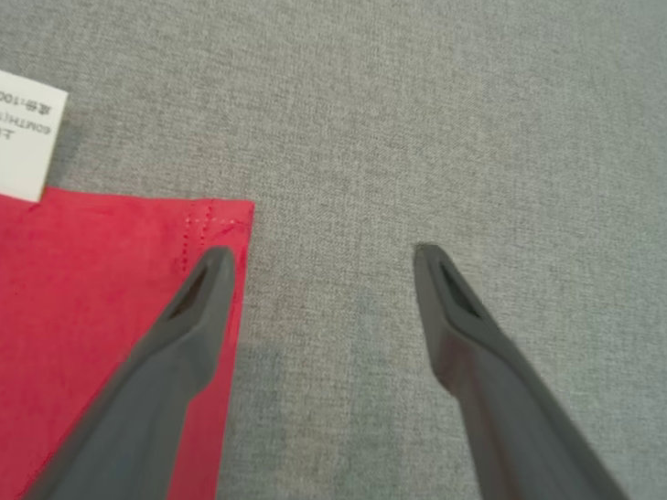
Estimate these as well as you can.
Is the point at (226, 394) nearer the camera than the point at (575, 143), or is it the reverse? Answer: the point at (226, 394)
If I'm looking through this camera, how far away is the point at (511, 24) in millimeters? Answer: 210 mm
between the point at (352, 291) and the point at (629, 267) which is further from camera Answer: the point at (629, 267)
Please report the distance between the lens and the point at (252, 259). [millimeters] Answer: 143 mm
